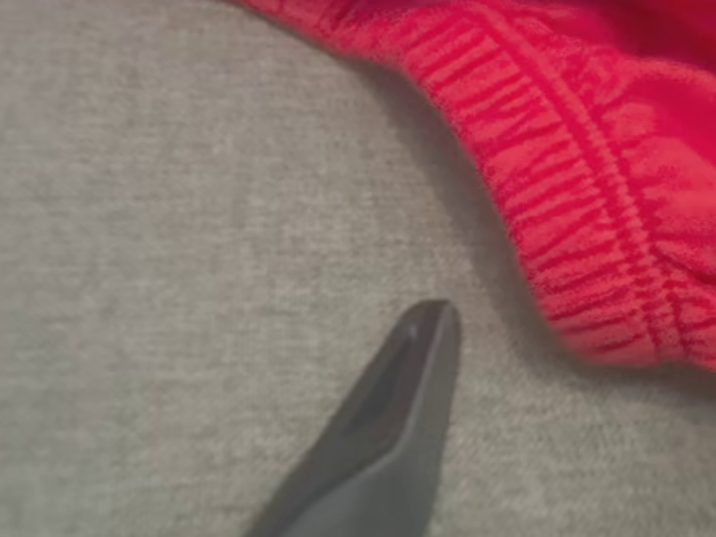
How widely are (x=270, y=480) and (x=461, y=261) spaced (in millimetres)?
38

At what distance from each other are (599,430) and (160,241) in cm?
6.3

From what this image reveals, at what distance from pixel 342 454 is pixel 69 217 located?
0.06m

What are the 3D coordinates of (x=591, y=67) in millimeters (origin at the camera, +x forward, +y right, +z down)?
(106, 30, -27)

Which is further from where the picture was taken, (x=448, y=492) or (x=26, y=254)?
(x=26, y=254)

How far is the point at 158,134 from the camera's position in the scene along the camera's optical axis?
131mm

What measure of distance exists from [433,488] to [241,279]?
0.04 m

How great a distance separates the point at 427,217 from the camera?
12.2cm

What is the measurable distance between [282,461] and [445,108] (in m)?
0.05

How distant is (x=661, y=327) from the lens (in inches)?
3.72

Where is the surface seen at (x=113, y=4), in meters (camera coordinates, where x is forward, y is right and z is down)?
(0.148, -0.039, -0.043)

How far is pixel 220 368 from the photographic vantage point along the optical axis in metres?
0.11

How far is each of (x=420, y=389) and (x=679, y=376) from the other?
0.04m

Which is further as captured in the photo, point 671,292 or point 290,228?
point 290,228

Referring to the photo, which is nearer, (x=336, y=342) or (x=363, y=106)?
(x=336, y=342)

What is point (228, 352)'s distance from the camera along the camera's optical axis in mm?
110

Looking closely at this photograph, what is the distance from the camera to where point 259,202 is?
12.4cm

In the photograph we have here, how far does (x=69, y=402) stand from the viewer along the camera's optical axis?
107 millimetres

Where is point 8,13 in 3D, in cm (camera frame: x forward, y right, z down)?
(14.6, -5.3, -4.0)

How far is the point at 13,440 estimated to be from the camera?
105mm

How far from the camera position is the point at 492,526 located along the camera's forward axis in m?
0.10
